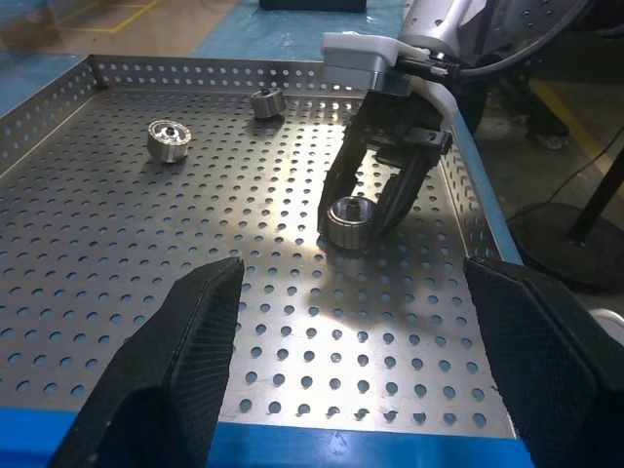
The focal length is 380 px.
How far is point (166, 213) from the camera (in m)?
0.294
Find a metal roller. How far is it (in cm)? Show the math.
Position in the image: (267, 101)
Endpoints: (251, 106), (283, 99)
Apparent size = sqrt((283 - 251)^2 + (106 - 99)^2) = 33 px
Physical size: about 3.3 cm
Distance from the camera = focal length * physical size / apparent size = 380 * 3.3 / 33 = 38.0 cm
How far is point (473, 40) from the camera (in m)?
0.252
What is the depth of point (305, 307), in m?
0.232
